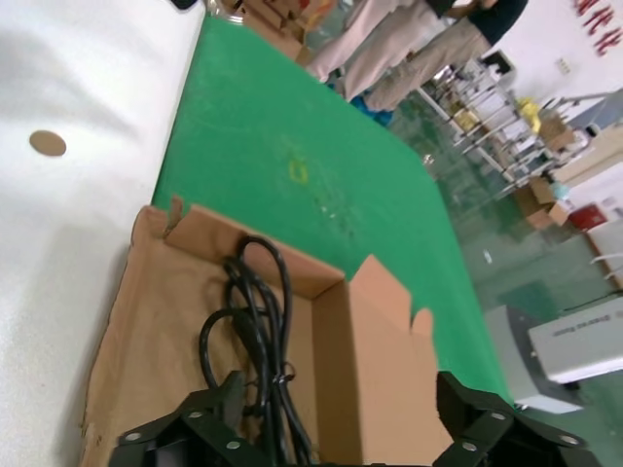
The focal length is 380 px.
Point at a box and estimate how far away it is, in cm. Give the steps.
Location: (537, 203)
Edge pixels: (526, 185), (552, 224)
Apparent span = sqrt((552 - 526)^2 + (224 - 185)^2) = 47 px
True span: about 59.8 cm
Distance = focal length * true span / apparent span = 380 * 59.8 / 47 = 483.5 cm
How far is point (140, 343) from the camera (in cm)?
27.6
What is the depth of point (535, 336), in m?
2.12
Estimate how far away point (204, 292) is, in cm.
33.4
